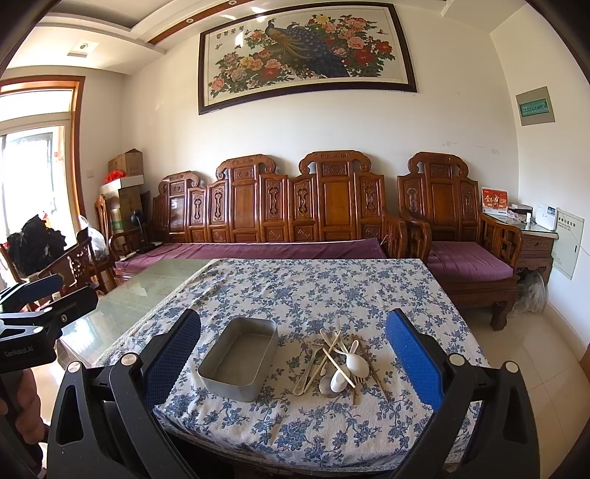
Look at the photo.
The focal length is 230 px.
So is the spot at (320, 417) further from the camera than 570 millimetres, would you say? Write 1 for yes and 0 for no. 0
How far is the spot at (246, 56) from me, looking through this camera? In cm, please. That's 137.3 centimetres.
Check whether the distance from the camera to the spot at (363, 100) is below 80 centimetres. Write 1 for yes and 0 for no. 0
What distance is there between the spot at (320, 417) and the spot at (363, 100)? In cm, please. I'd say 180.1 centimetres.
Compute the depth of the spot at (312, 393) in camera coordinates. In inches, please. It's about 14.5 inches away.
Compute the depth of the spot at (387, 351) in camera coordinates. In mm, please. Roughly 449 millimetres from the viewpoint.
